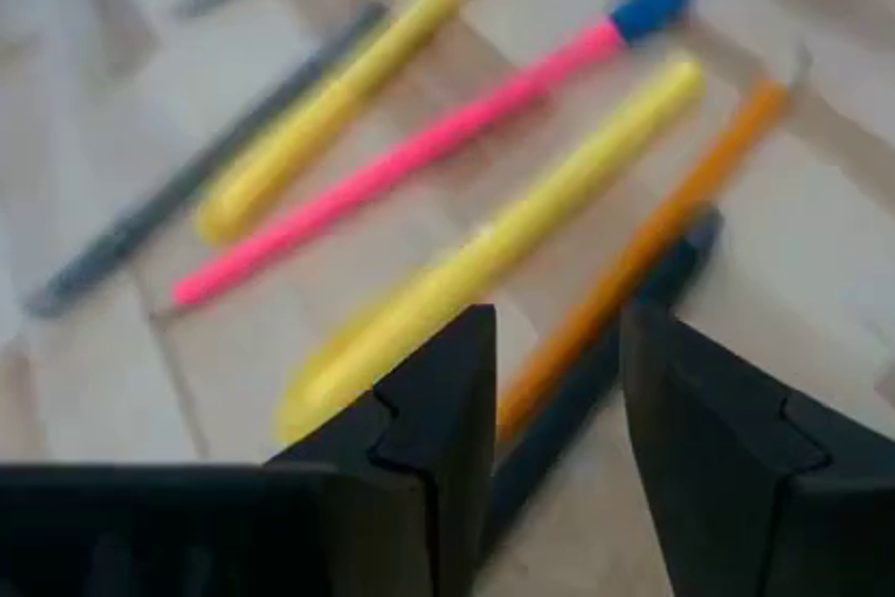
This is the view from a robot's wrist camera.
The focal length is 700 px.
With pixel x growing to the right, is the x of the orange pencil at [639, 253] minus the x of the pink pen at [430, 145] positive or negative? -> positive
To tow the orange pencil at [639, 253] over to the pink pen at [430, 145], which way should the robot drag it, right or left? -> left
